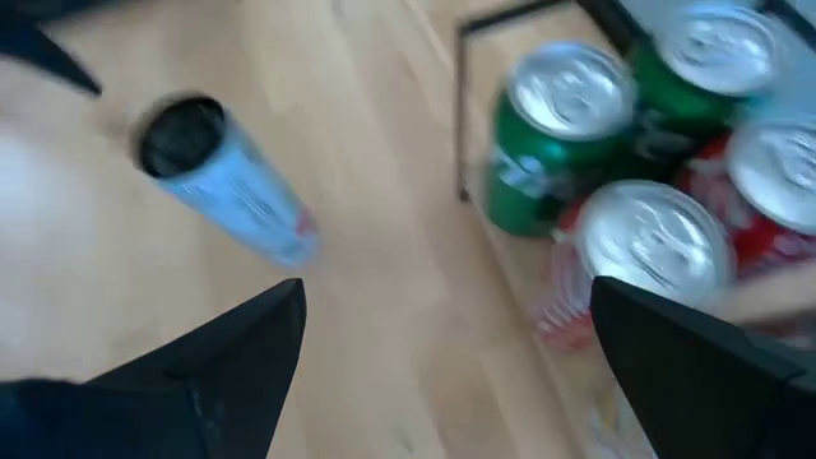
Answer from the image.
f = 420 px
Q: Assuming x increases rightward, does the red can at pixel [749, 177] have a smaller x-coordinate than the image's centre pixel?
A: no
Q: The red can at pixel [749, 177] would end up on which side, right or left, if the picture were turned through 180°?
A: left
